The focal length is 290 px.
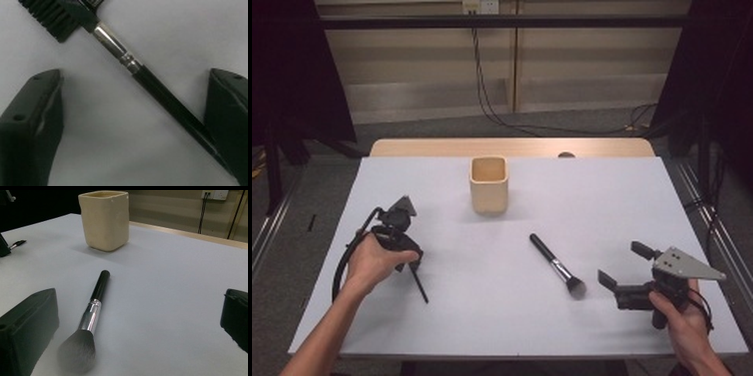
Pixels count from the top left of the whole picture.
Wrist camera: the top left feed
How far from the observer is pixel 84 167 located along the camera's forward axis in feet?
0.363

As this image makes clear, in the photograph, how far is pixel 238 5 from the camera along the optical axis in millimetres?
100

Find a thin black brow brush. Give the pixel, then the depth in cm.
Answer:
(91,24), 9.4 cm

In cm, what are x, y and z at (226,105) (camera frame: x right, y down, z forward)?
(2.8, 0.3, 8.1)

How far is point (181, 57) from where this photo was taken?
0.103 m

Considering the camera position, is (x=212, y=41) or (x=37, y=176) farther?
(x=212, y=41)

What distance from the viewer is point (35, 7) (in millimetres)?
92

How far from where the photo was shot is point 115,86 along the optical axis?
104 mm

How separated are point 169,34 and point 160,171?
2.05 inches

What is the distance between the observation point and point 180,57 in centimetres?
10.3

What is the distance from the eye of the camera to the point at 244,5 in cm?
10.0

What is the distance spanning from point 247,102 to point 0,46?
8.1 centimetres

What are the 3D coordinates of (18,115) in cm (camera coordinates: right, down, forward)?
(-2.5, 0.5, 6.6)

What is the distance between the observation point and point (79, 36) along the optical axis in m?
0.099

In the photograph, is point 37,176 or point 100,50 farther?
point 100,50

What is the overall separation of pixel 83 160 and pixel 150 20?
2.28 inches

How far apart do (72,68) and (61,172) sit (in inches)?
1.60
